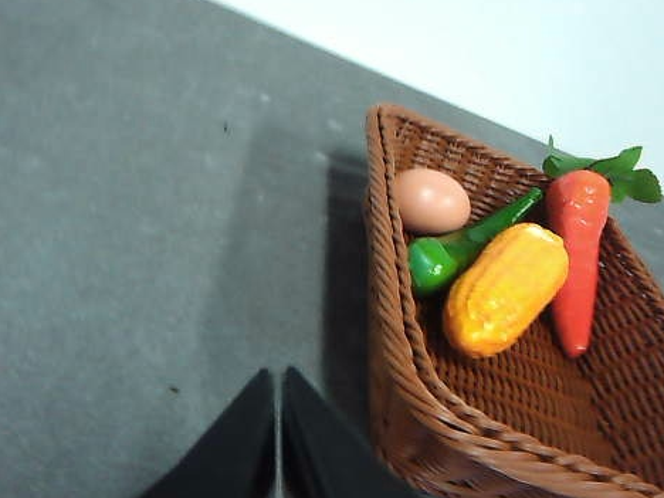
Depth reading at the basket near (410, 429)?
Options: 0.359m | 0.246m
0.246m
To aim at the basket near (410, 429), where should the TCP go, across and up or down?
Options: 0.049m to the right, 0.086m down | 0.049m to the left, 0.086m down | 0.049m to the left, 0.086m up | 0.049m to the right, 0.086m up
0.049m to the right, 0.086m down
